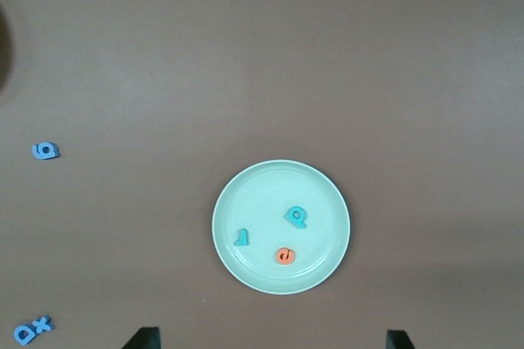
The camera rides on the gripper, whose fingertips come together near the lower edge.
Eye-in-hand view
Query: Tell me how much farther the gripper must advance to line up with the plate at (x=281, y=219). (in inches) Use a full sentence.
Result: Counting only the direction the gripper points, the plate at (x=281, y=219) is ahead of the jaw tips by 15.9 inches.
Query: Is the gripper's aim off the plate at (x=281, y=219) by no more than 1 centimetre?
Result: No.
